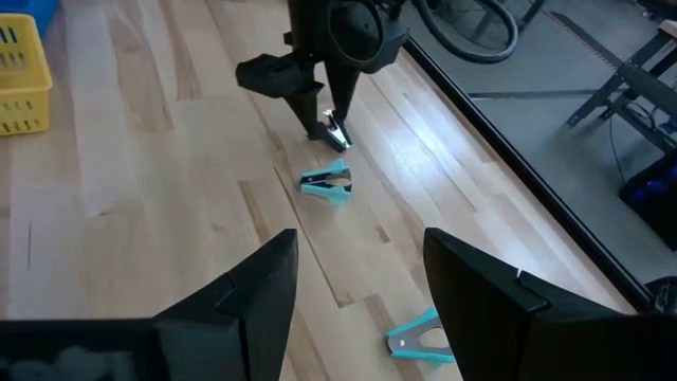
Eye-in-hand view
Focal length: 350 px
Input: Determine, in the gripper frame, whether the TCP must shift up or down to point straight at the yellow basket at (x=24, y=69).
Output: up
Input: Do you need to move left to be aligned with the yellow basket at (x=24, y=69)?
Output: yes
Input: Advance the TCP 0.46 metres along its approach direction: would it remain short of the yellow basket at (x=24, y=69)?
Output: no
